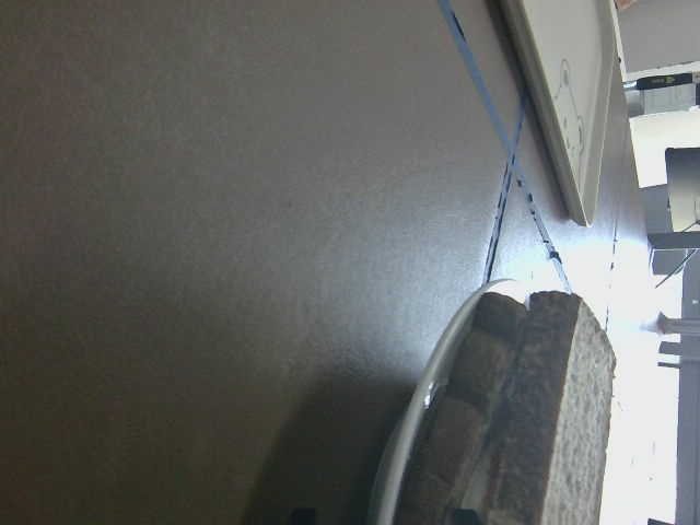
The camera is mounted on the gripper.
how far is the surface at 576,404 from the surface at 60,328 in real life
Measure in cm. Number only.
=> 16.6
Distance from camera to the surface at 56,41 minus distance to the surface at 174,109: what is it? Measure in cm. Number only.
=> -2.2
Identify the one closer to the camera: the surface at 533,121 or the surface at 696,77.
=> surface at 533,121
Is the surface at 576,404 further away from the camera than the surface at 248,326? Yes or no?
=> Yes
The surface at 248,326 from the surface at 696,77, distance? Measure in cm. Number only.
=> 104.3
